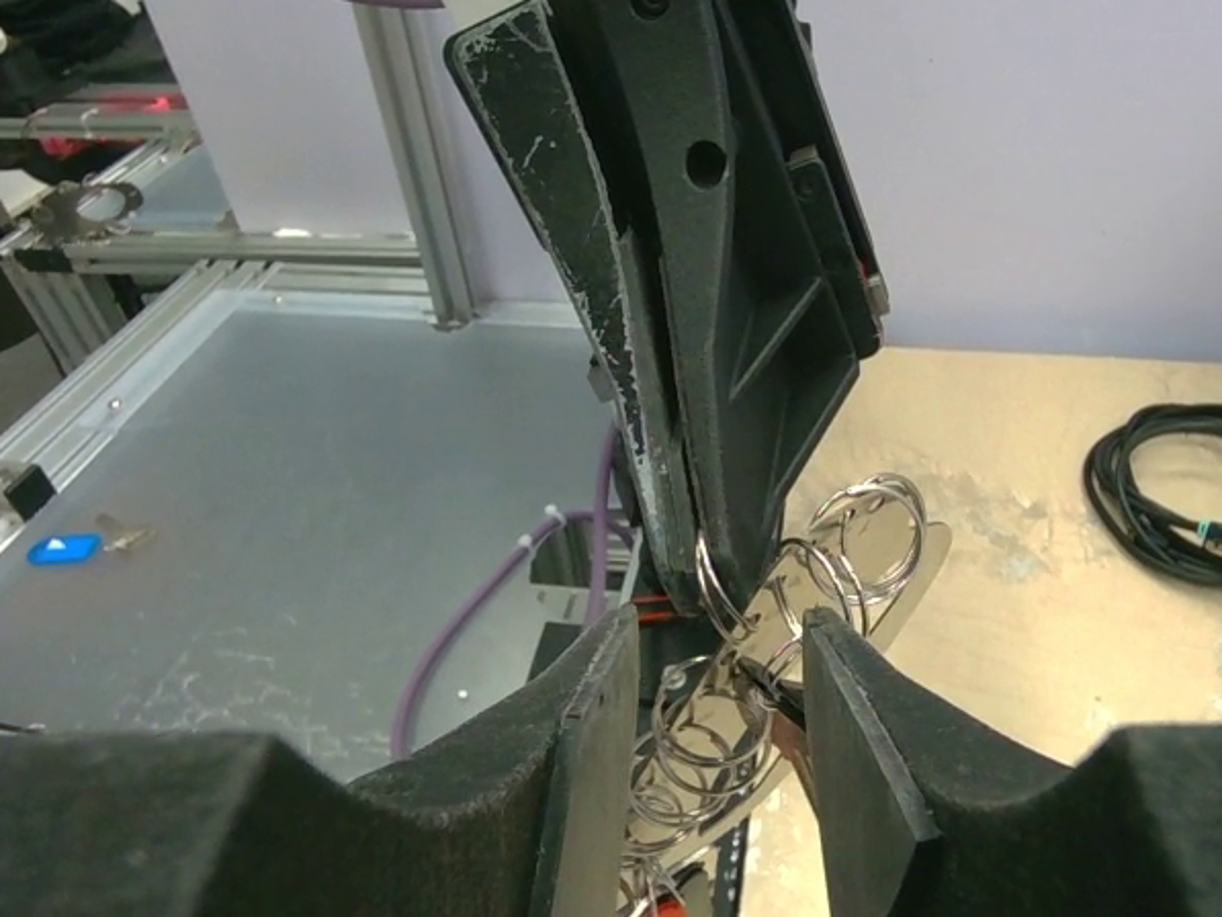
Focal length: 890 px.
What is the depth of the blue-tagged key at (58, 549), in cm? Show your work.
Real span ≈ 4.6 cm
Edge pixels: (29, 552), (98, 546)
Apparent span = √((98 − 29)² + (552 − 546)²) = 69 px
Depth = focal length × real span ÷ apparent span = 890 × 4.6 ÷ 69 = 59.3 cm
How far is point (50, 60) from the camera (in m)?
1.391
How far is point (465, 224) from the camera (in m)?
0.740
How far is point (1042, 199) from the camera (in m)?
0.671
